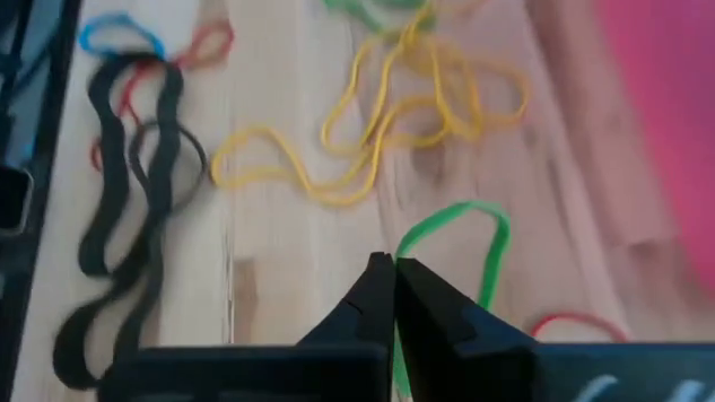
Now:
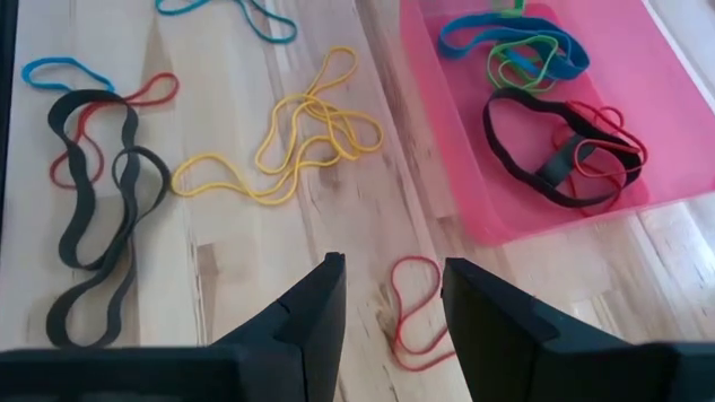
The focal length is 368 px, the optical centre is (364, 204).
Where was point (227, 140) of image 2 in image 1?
[285, 108]
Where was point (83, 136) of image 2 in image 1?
[127, 108]
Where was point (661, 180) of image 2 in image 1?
out of view
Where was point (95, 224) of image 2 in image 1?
[126, 219]
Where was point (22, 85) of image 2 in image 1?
[81, 52]
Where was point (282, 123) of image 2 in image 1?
[364, 80]
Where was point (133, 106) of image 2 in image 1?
[181, 69]
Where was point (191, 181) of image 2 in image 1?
[235, 166]
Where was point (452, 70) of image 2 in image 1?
out of view
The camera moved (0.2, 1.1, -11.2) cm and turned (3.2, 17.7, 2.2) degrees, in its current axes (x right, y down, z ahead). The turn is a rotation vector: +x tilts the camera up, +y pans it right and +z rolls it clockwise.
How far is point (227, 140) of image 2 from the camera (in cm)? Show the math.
Match in image 1: (285, 108)
Lens distortion: small
Corrected for the turn = (285, 108) rotated by (-3.2, -17.7, -2.2) degrees = (151, 125)
Disparity in x = 151 - 227 = -76 px
Pixels from centre = 151 - 364 = -213 px
Depth = (focal length * move right - pixels from centre * move ahead) / disparity = (368 * 0.2 - (-213) * (-11.2)) / (-76) = (73.6 - 2385.6) / (-76) = -2312 / (-76) = 30.4 cm
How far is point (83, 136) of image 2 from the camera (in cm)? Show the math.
Match in image 1: (127, 108)
Lens distortion: small
Corrected for the turn = (127, 108) rotated by (-3.2, -17.7, -2.2) degrees = (-81, 117)
Disparity in x = -81 - 83 = -164 px
Pixels from centre = -81 - 364 = -445 px
Depth = (focal length * move right - pixels from centre * move ahead) / disparity = (368 * 0.2 - (-445) * (-11.2)) / (-164) = (73.6 - 4984) / (-164) = -4910.4 / (-164) = 29.9 cm
